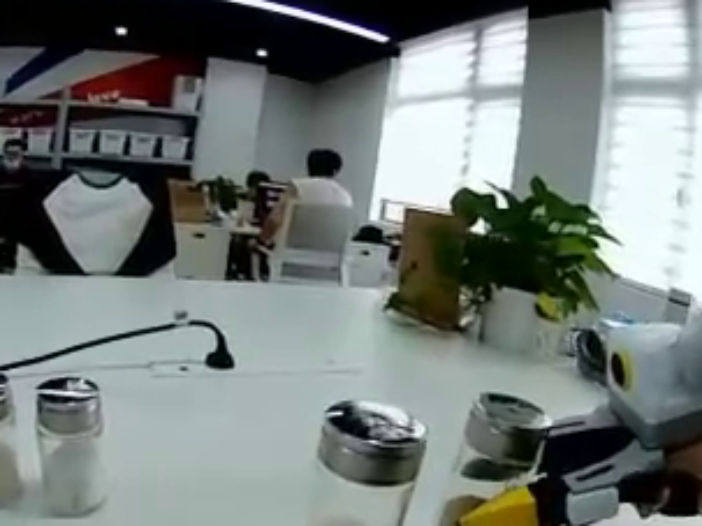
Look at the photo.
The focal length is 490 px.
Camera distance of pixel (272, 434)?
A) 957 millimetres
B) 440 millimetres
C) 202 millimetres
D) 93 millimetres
B) 440 millimetres
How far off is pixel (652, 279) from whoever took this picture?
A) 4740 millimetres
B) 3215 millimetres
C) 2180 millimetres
C) 2180 millimetres
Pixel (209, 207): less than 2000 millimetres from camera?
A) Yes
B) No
B) No
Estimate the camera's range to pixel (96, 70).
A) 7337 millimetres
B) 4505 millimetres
B) 4505 millimetres
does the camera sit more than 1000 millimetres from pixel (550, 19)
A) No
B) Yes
B) Yes
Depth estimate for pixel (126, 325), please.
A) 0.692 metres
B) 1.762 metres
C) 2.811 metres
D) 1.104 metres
A) 0.692 metres
